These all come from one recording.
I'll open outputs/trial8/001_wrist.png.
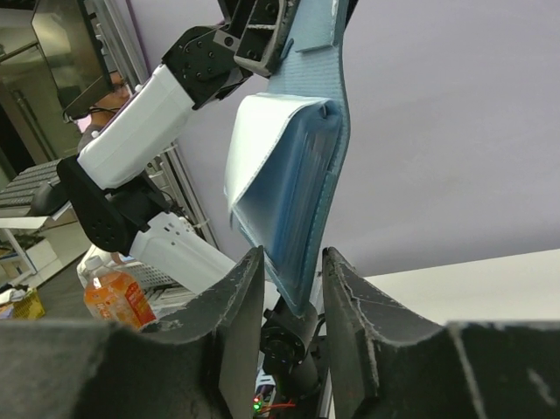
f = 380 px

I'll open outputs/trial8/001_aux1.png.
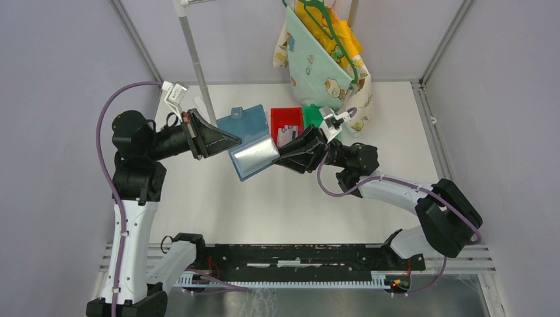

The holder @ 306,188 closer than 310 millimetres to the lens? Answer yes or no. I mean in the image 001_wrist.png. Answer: yes
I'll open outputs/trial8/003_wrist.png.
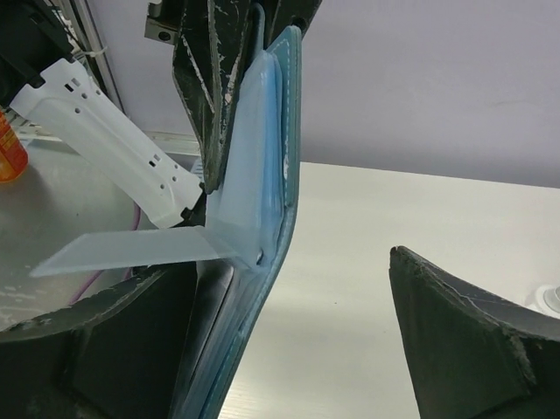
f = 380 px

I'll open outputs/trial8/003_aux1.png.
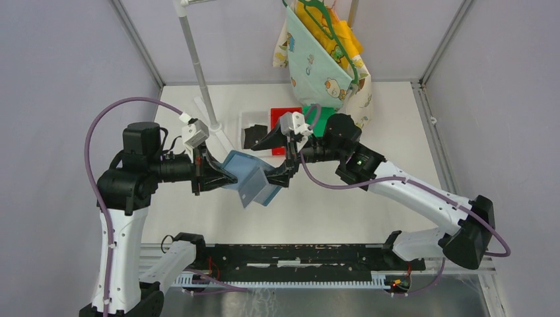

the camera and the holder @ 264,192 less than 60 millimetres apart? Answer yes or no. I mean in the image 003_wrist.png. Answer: no
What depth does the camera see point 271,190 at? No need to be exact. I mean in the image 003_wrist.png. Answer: 118 millimetres
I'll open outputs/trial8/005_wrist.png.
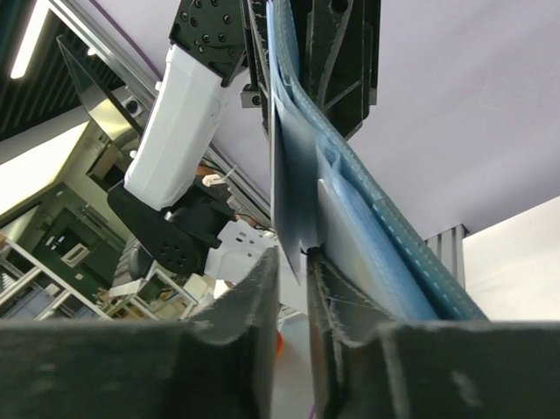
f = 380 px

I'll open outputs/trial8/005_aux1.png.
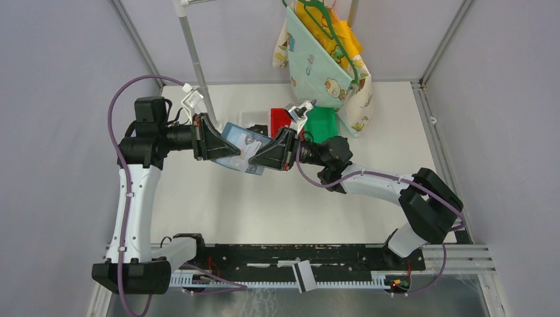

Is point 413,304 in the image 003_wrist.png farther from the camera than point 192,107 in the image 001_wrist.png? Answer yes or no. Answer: no
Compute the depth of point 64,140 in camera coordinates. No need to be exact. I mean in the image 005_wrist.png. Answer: 4321 millimetres
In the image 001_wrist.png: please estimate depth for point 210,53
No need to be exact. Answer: 348 millimetres
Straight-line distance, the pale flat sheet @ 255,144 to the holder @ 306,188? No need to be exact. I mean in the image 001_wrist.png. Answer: 27 millimetres
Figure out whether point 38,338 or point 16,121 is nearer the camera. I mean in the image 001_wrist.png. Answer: point 38,338
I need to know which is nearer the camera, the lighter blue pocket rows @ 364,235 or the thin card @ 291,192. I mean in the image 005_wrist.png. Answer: the lighter blue pocket rows
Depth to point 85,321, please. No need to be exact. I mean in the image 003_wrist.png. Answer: 78 millimetres
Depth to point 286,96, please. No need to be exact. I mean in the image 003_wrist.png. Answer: 118 millimetres
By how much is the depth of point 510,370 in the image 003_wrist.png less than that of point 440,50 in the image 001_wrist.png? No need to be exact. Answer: 529 millimetres
